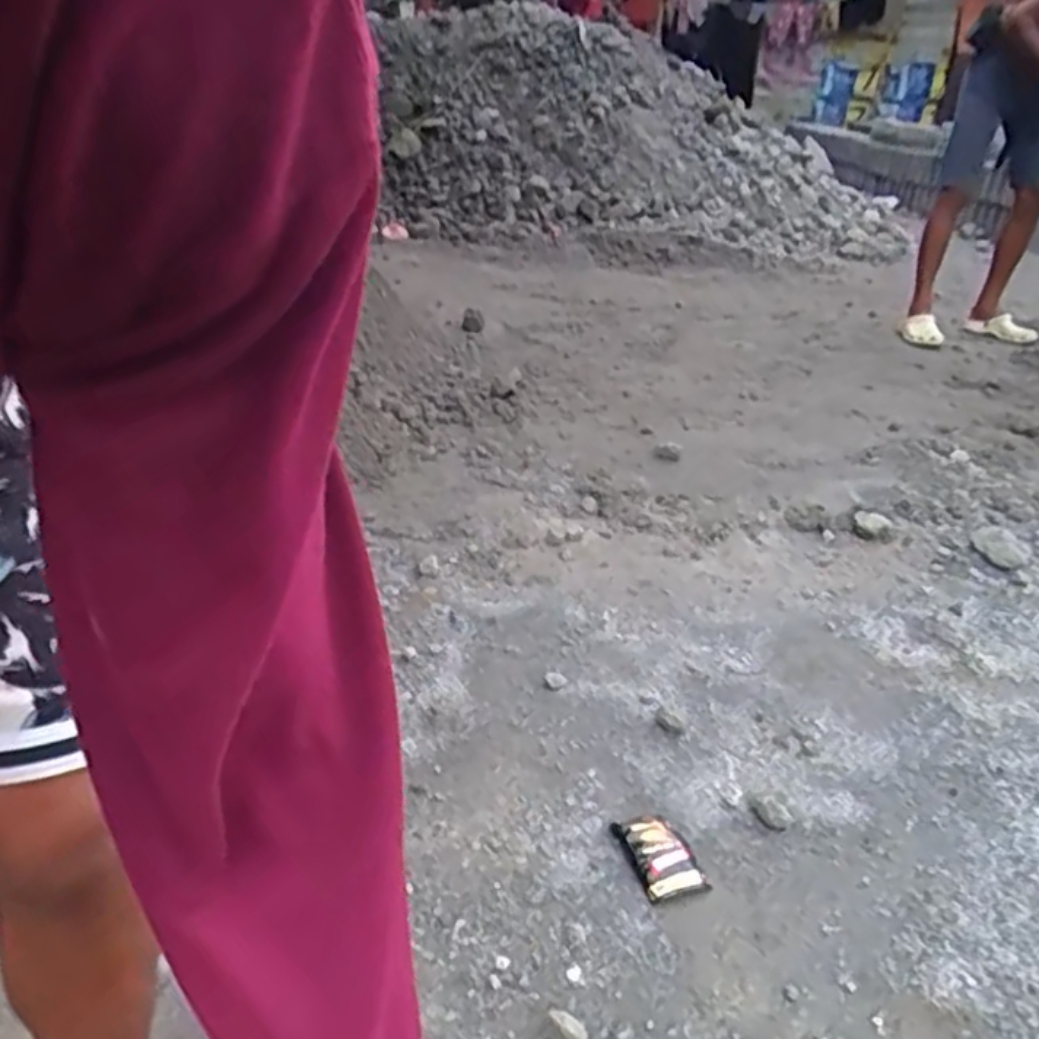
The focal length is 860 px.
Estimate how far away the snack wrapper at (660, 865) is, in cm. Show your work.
Opposite edges: (638, 817), (683, 896)
Real span ~ 10.7 cm
Span in pixels = sqrt((683 - 638)**2 + (896 - 817)**2) = 91 px
Depth = focal length * real span / span in pixels = 860 * 10.7 / 91 = 101.1 cm
